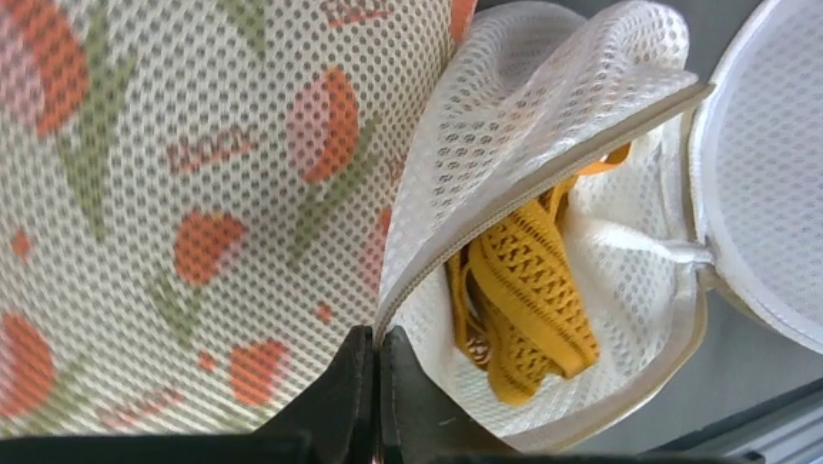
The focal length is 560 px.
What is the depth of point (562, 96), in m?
0.153
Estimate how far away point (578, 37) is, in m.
0.171
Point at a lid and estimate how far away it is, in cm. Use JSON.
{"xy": [758, 130], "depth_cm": 22.3}
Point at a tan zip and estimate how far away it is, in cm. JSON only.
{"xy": [584, 153], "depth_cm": 13.9}
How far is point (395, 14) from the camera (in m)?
0.165
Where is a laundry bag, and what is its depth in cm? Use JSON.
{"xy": [713, 202], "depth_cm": 22.7}
